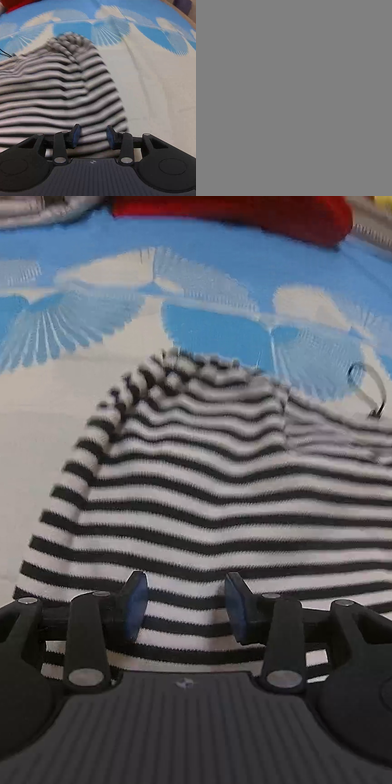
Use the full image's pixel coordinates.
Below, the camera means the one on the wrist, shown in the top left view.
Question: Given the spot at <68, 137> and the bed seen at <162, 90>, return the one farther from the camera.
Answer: The bed seen at <162, 90>.

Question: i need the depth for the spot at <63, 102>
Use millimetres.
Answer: Around 154 millimetres.

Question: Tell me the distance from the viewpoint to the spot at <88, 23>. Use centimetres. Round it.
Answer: Around 31 centimetres.

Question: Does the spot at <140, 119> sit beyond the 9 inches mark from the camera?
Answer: Nope.

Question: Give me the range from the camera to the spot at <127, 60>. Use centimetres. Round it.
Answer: Around 24 centimetres.

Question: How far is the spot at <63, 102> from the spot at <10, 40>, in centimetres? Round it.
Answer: Around 35 centimetres.

